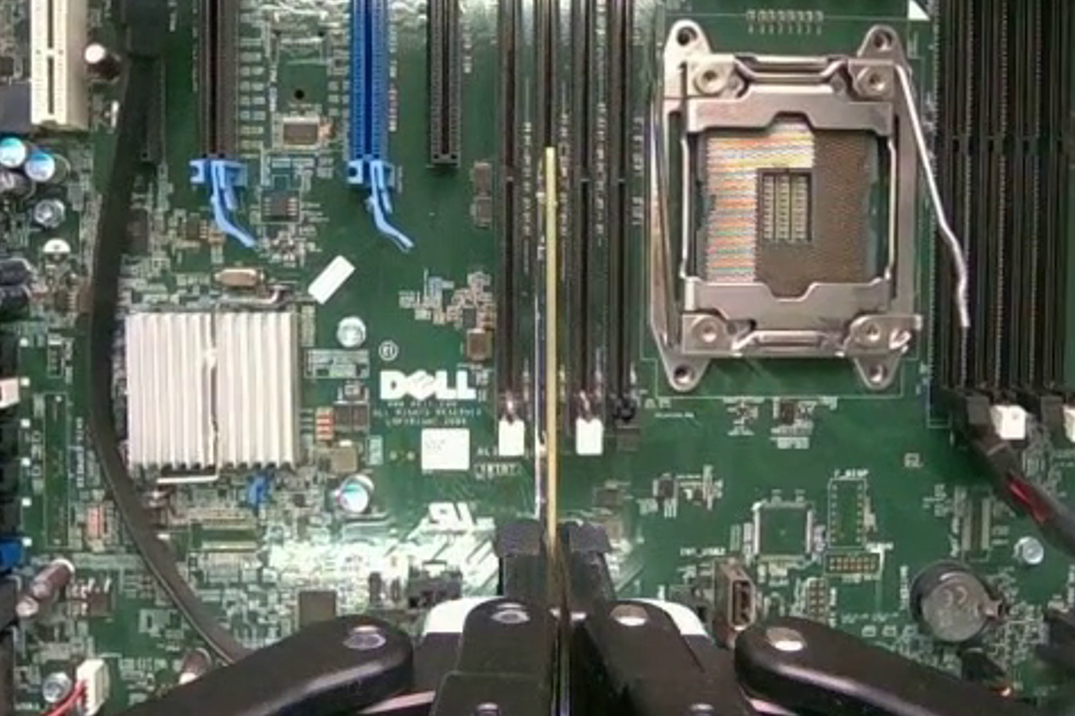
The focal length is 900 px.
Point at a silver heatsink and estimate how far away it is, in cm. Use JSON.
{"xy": [209, 374], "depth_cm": 24.1}
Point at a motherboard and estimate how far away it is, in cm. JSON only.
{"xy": [618, 152], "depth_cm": 24.8}
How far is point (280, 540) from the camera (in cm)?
25.0
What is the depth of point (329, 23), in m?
0.246
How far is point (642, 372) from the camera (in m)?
0.252
